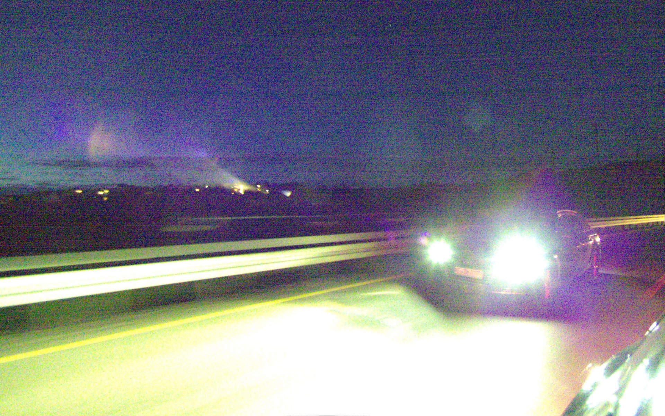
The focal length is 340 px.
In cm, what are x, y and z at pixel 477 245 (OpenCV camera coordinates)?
(251, 67, 576)

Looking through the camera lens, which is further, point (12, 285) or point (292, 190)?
point (292, 190)

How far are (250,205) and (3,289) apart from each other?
2619 cm

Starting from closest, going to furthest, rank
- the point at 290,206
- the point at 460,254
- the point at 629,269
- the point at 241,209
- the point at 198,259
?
the point at 460,254, the point at 198,259, the point at 629,269, the point at 290,206, the point at 241,209

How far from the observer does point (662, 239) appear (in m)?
15.7

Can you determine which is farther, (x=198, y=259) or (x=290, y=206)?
(x=290, y=206)

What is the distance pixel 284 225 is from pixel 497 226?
12.5 m

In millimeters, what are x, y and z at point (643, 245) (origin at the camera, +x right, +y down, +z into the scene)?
(11996, 1527, 13067)

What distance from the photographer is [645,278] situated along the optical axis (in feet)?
23.4

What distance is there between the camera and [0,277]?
12.5ft

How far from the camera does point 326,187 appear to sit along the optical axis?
59.4ft

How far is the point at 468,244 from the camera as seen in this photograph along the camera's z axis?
592 cm

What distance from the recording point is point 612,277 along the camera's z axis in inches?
284

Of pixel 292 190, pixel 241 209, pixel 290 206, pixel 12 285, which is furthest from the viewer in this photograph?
pixel 241 209

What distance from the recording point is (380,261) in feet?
34.4

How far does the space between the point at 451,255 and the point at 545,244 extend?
1.43 m

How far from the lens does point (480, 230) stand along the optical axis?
22.7 feet

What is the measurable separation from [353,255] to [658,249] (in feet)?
39.7

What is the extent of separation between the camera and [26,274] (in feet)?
12.9

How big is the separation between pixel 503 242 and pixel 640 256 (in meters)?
7.86

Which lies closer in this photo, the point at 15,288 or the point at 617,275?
the point at 617,275

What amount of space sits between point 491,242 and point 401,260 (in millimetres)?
5589

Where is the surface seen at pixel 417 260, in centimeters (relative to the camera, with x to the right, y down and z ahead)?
(245, 150, 942)
